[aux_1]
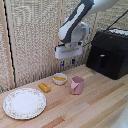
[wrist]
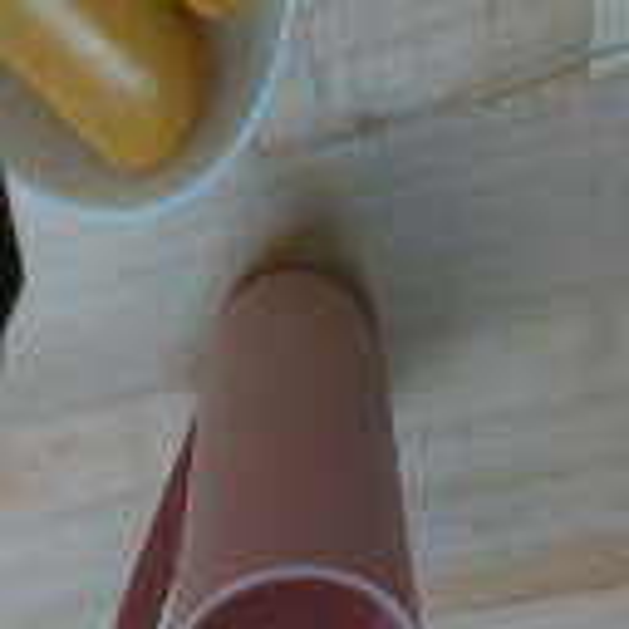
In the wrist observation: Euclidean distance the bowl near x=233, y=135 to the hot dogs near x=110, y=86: 0.031 metres
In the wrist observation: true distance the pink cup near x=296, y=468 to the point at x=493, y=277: 0.106 metres
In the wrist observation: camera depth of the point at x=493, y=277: 0.233 metres
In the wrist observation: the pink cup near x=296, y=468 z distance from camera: 0.170 metres
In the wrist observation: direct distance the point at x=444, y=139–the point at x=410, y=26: 0.032 metres
